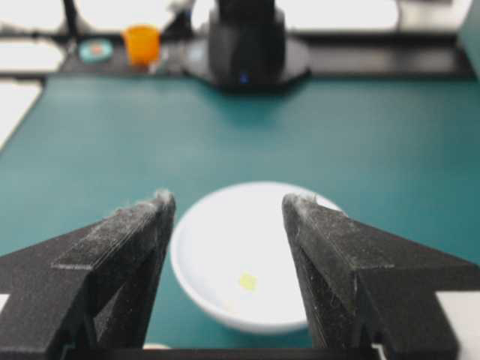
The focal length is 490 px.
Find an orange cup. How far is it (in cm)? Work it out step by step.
Position in the image: (143, 44)
Opposite edges: (125, 46), (160, 46)
Apparent span = 160 - 125 = 35 px
Actual span: about 5.6 cm
Distance = focal length * actual span / apparent span = 490 * 5.6 / 35 = 78.4 cm
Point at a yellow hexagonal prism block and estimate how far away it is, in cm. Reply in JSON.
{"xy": [247, 281], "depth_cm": 42.3}
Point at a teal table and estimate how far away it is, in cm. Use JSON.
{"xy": [390, 143], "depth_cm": 62.4}
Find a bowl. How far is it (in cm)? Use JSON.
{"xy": [226, 301], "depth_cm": 40.9}
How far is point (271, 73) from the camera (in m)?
0.733
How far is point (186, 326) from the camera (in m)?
0.411
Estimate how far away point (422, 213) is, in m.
0.520
